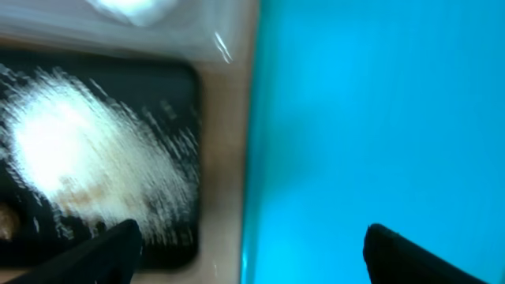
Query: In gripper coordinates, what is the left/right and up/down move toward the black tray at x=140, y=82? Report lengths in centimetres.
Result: The sideways and vertical offset from the gripper's axis to the black tray at x=140, y=82 is 9.9 centimetres left and 2.1 centimetres up.
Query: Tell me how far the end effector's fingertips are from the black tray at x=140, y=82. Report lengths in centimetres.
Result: The black tray at x=140, y=82 sits 18.5 centimetres from the gripper's fingertips.
